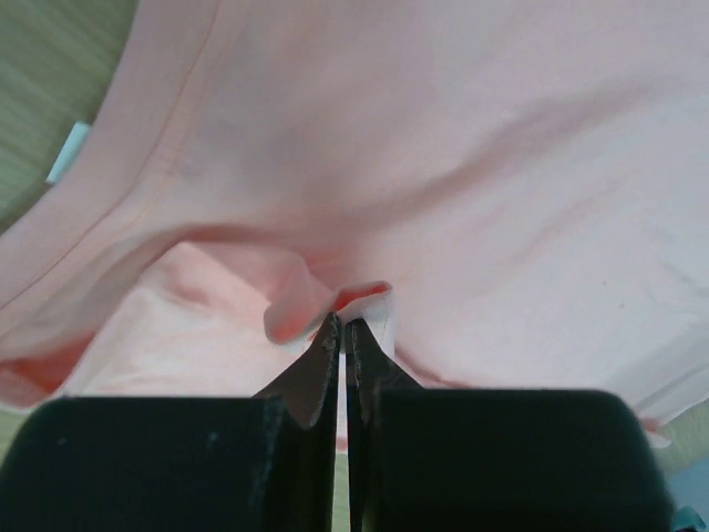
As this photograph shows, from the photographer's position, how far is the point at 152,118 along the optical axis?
0.476 ft

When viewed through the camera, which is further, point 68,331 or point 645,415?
point 645,415

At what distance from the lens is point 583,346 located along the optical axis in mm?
340

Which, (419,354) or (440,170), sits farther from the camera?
(419,354)

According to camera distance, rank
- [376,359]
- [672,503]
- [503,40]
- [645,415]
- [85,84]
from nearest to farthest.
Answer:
[672,503] < [376,359] < [85,84] < [503,40] < [645,415]

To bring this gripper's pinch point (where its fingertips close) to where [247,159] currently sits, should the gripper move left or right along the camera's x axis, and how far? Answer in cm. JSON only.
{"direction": "left", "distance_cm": 3.7}

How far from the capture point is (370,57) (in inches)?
6.05

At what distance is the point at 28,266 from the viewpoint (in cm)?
16.5

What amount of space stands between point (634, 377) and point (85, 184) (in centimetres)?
46.8

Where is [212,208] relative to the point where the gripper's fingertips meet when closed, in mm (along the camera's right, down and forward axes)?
(-54, -42, 24)

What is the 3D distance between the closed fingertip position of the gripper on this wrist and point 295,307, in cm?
4.1

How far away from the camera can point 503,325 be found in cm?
28.8

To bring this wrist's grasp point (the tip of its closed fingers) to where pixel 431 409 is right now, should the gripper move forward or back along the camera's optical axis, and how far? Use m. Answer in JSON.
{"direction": "back", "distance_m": 0.116}

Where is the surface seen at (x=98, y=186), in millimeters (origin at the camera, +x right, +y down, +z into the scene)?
(-92, -29, 154)

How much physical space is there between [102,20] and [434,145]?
0.407 ft

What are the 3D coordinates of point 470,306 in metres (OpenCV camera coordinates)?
(0.069, 0.023, 0.264)

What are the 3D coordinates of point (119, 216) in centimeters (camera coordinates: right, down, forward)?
(-8.9, -2.0, 16.3)

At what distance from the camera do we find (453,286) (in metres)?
0.25

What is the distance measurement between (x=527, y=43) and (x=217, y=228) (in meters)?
0.14

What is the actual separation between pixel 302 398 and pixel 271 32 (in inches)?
4.67

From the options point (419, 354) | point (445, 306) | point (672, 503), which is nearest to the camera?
point (672, 503)

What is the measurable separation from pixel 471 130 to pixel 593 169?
0.269 feet

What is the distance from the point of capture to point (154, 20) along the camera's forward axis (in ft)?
0.42

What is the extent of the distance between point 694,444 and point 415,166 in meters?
0.73

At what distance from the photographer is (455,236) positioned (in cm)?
22.3

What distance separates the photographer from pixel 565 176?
22.0cm

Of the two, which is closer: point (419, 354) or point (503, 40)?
point (503, 40)
